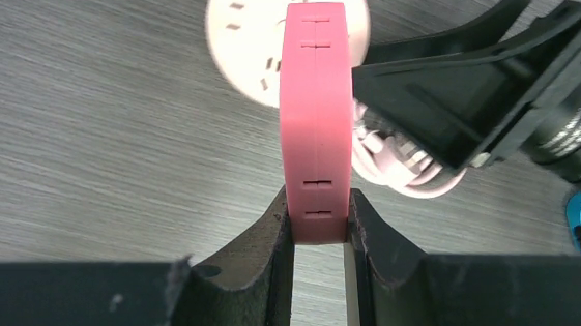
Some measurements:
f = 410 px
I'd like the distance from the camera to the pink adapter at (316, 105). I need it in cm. 9.2
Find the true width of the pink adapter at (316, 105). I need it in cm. 1.7
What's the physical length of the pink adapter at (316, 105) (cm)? 6.9
